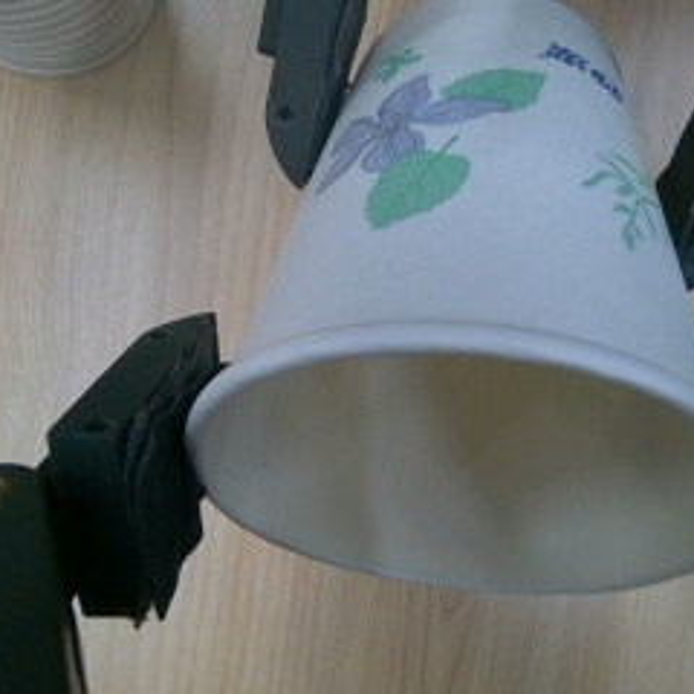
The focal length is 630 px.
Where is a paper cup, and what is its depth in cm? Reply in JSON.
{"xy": [467, 432], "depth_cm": 9.8}
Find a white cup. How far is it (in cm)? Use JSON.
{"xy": [47, 36], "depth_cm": 18.8}
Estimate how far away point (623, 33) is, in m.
0.239
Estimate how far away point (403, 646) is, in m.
0.230
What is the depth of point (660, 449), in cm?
8.2
